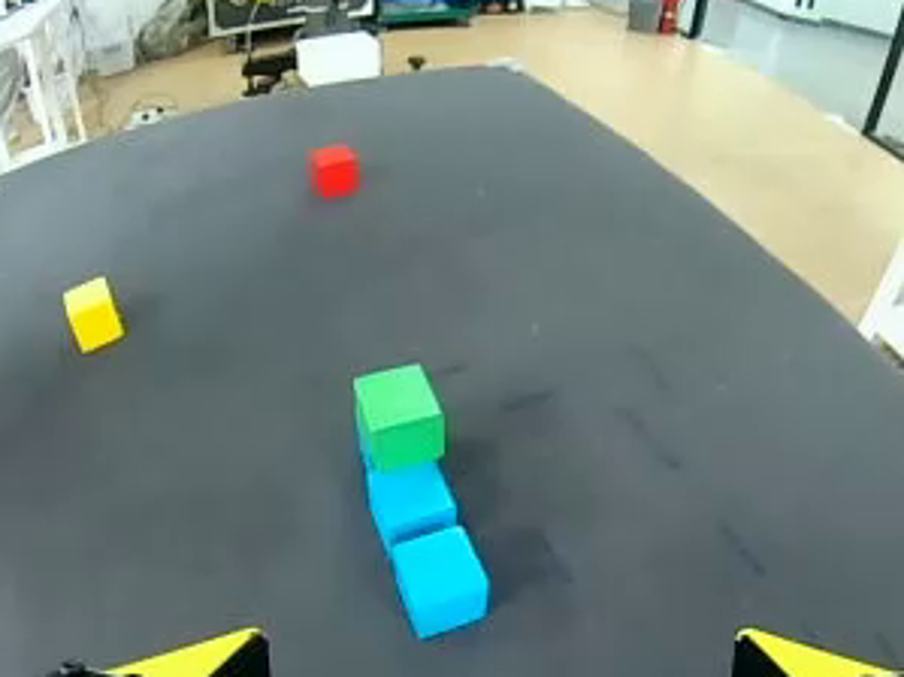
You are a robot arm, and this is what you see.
Operator: If the image were displayed upside down on a monitor, which of the blue cube at (439, 575) or the yellow cube at (92, 303) would a viewer see further down the screen?
Robot: the yellow cube
Operator: If a scanner bar swept this photo starting at its right side, which would it pass over sooner, the green cube at (400, 421) or the yellow cube at (92, 303)?
Robot: the green cube
Operator: Counting pixel columns from the left edge, does the blue cube at (439, 575) sit in a lower-numbered column than the yellow cube at (92, 303)?
Robot: no
Operator: Reading the image line by line, starting at the top like a page of text, which of the blue cube at (439, 575) or the green cube at (400, 421) comes later?
Robot: the blue cube
